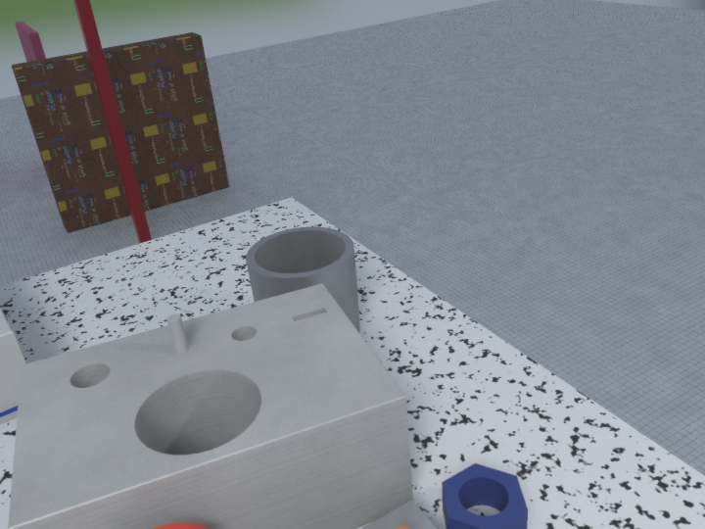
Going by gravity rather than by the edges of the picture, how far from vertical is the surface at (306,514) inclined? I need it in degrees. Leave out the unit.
0
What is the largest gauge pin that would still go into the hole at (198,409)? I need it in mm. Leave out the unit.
51
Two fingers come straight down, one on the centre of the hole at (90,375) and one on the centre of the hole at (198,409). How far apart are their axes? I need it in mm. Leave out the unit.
61
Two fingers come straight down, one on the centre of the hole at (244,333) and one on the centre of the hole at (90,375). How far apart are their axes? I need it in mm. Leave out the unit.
70
